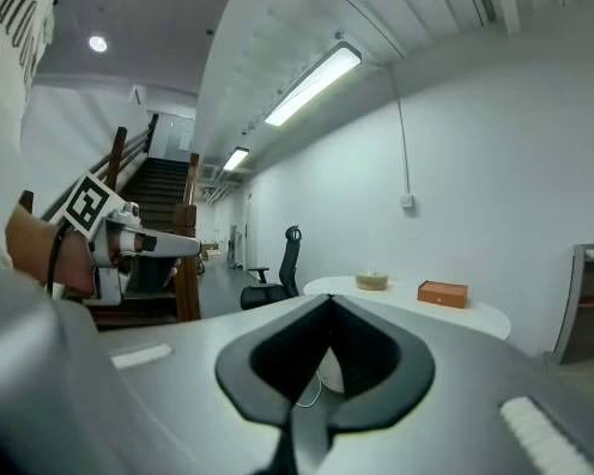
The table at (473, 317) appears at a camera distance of 55 cm.
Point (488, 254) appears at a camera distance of 68 cm.
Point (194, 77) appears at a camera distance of 377 cm.
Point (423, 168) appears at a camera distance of 96 cm.
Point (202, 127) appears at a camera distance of 207 cm.
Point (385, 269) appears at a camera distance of 129 cm.
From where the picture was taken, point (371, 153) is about 132 cm away.
